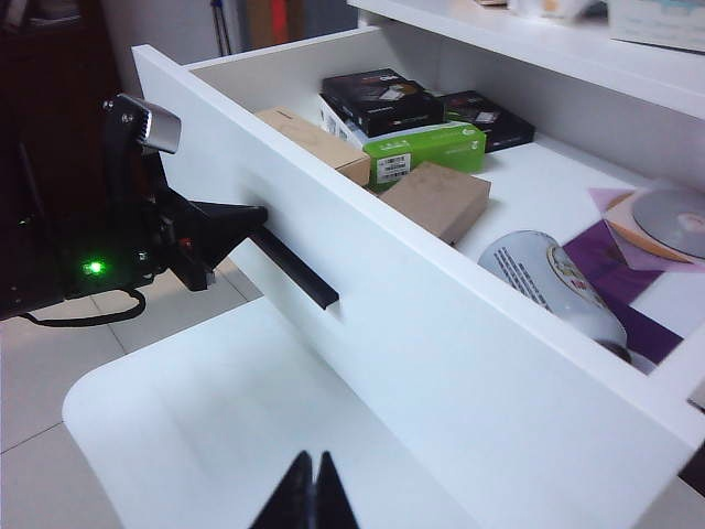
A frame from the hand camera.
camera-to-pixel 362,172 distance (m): 0.533
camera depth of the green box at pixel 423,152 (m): 0.559
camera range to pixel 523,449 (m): 0.284
